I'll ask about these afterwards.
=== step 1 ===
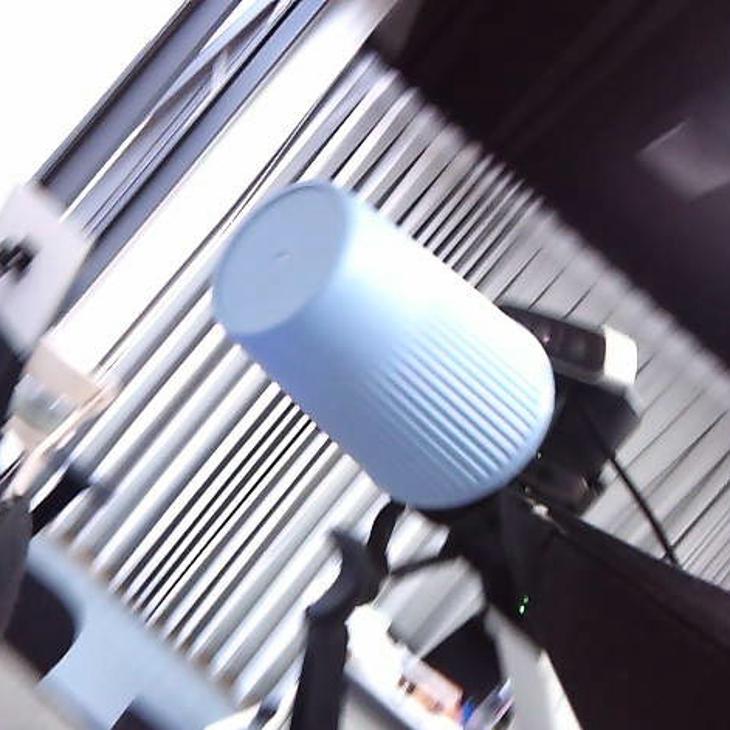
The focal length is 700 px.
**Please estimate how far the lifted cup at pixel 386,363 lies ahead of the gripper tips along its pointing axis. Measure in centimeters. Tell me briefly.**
16.3 centimetres along the approach axis.

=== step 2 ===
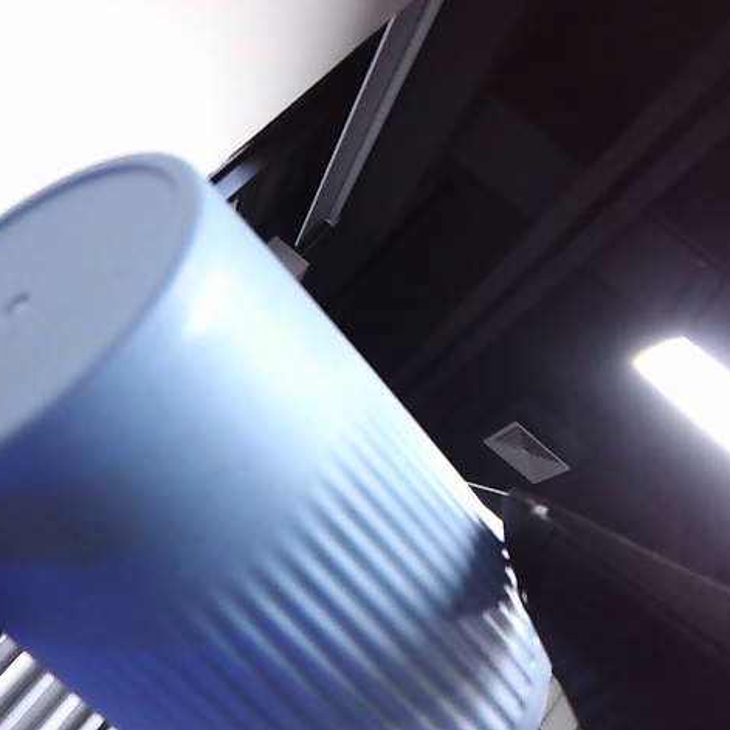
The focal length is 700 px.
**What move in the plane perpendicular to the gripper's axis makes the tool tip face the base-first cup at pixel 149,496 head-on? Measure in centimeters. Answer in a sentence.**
Shift 1.3 centimetres to the left and 3.1 centimetres up.

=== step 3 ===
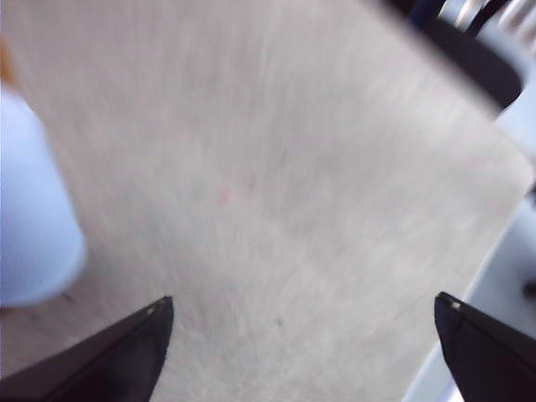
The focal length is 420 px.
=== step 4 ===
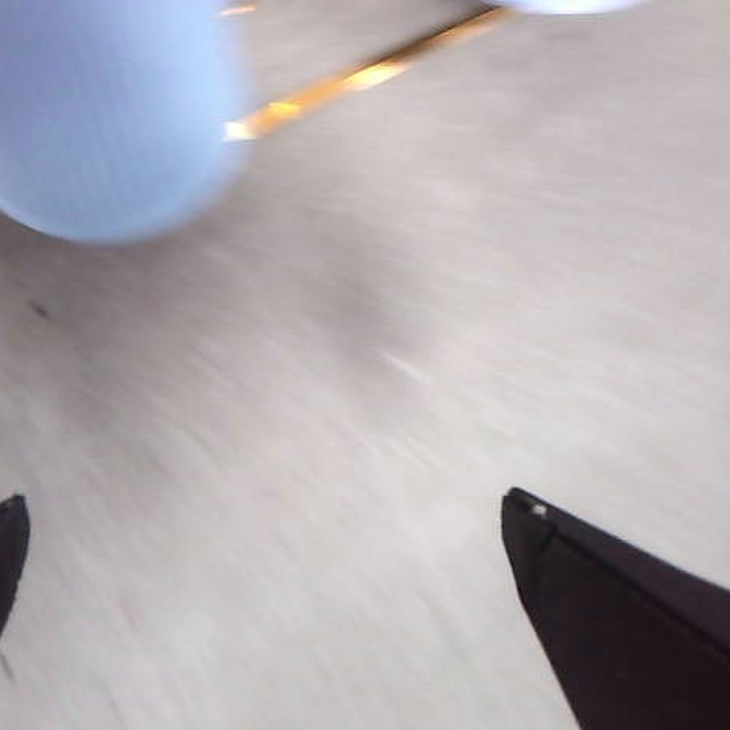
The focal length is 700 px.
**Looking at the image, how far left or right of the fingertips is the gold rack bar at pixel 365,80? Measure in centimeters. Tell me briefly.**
Just about 3.7 centimetres to the right.

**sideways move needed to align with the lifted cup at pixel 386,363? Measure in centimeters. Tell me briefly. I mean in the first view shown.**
5.0 centimetres to the right, more or less.

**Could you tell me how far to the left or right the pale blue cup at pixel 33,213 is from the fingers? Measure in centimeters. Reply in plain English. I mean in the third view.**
For the pale blue cup at pixel 33,213: 15.0 centimetres to the left.

